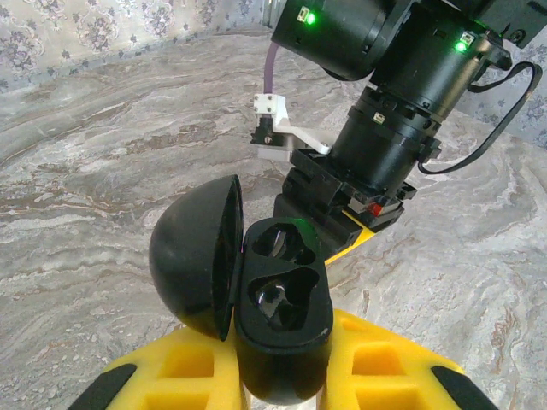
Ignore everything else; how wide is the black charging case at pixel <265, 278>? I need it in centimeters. The black charging case at pixel <265, 278> measures 4.5 cm across.
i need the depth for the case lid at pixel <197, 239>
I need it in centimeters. The camera's distance to the case lid at pixel <197, 239> comes out to 6.3 cm.
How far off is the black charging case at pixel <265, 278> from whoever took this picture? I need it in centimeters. Looking through the camera, the black charging case at pixel <265, 278> is about 7.4 cm away.
